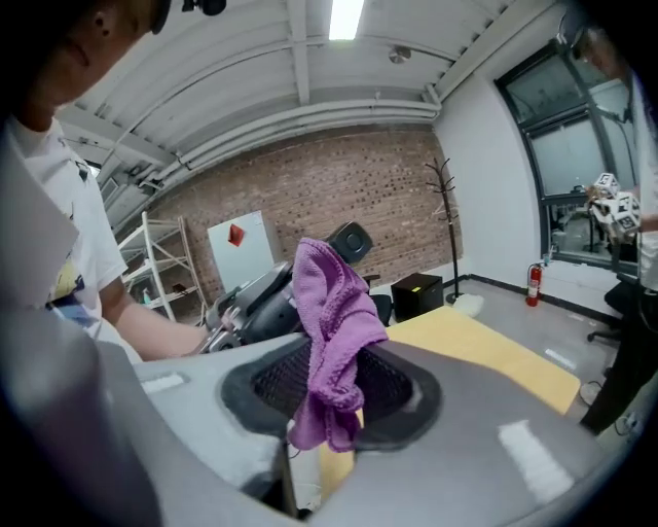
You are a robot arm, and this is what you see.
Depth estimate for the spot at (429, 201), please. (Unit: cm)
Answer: 192.2 cm.
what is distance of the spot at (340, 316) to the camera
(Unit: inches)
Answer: 3.9 in.
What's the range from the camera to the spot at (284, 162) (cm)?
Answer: 170.2 cm.
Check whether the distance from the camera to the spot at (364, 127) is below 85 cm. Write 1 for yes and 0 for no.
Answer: 0
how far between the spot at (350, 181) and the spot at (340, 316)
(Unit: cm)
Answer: 201.8 cm.
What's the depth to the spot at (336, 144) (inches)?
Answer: 67.8 in.
